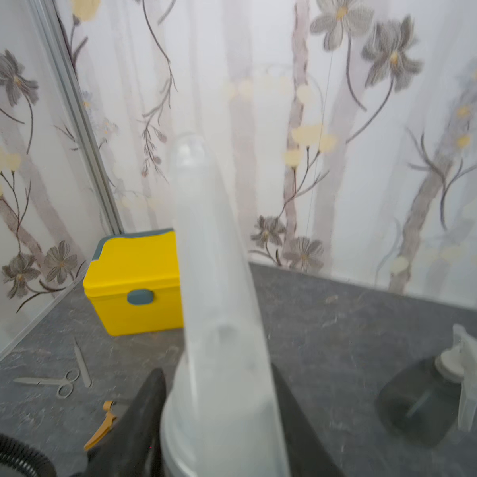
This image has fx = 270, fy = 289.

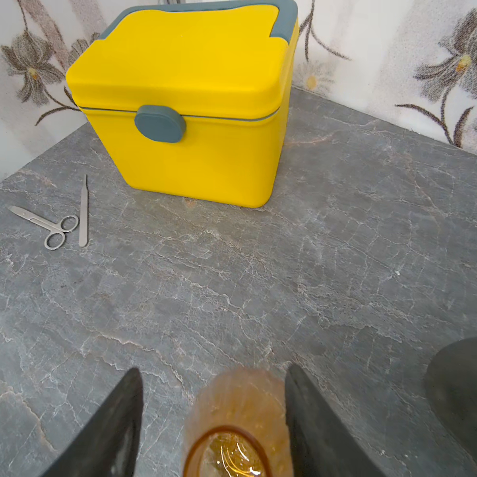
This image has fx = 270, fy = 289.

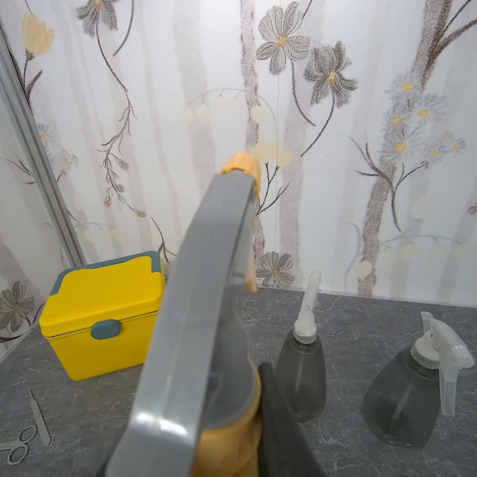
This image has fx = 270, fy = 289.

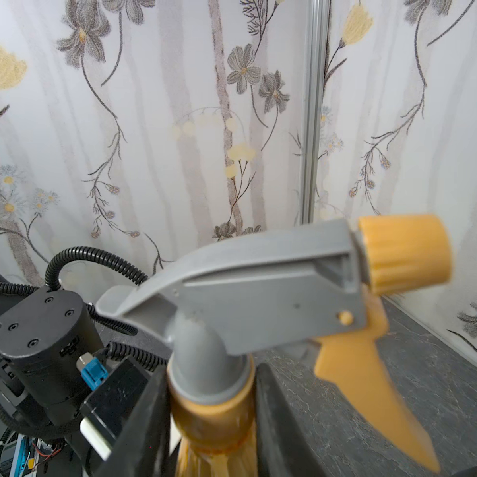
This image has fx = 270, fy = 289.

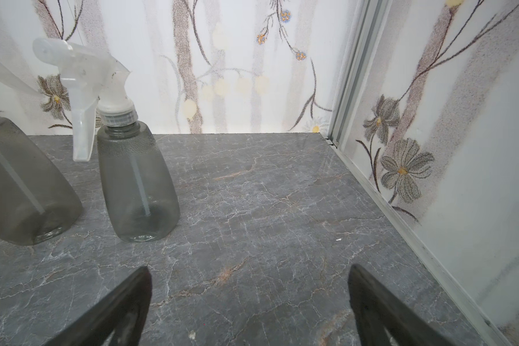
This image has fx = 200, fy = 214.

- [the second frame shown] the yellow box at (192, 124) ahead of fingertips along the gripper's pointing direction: 8.0 inches
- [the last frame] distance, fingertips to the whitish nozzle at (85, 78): 6.5 inches
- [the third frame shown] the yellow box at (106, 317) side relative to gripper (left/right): left
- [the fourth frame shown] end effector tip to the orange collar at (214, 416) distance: 0.6 inches
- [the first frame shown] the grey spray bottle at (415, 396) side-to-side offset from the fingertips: 11.2 inches right
